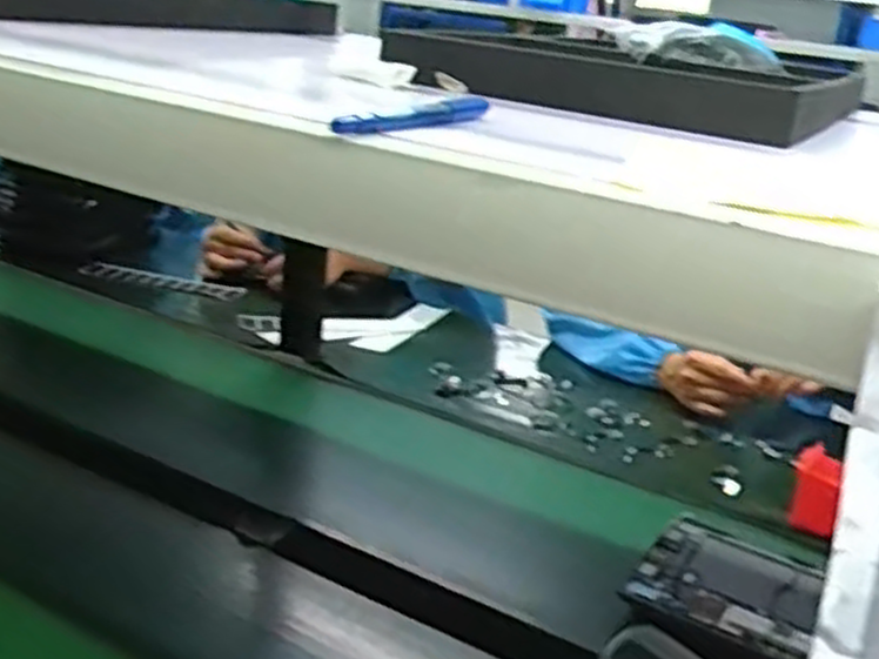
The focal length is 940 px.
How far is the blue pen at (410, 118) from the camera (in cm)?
47.7
